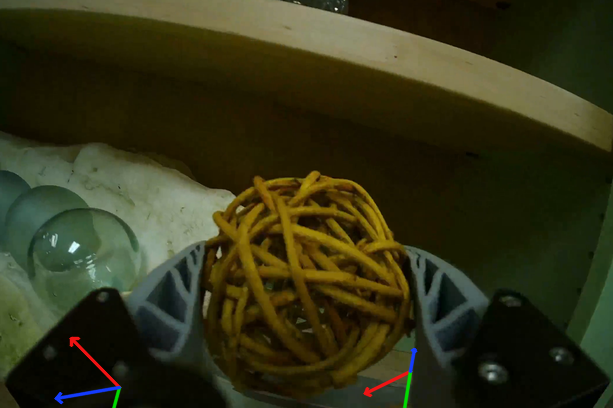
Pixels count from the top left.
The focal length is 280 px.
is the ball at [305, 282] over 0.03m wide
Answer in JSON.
{"estimate": true}

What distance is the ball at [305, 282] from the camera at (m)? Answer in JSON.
{"estimate_m": 0.082}

